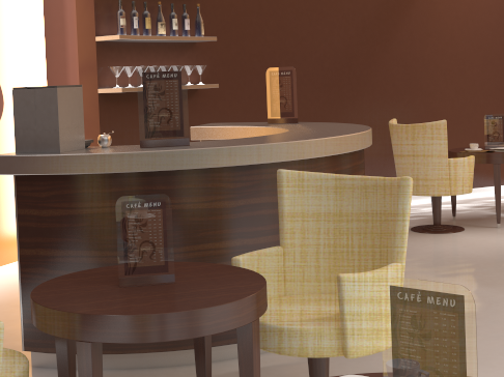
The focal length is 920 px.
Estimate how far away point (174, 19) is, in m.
7.979
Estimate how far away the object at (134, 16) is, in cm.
762.1
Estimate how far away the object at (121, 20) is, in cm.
748.1
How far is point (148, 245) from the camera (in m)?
3.408
